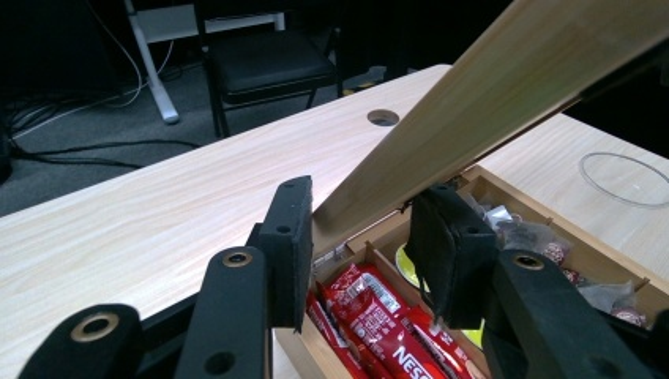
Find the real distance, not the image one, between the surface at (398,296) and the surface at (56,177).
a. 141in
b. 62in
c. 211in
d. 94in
b. 62in
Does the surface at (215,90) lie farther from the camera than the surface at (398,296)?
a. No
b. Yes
b. Yes
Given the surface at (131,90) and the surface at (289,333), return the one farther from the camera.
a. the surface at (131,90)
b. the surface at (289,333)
a. the surface at (131,90)
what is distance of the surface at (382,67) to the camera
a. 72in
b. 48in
a. 72in
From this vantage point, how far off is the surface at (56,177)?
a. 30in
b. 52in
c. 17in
b. 52in
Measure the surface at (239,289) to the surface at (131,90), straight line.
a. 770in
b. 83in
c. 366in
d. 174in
b. 83in
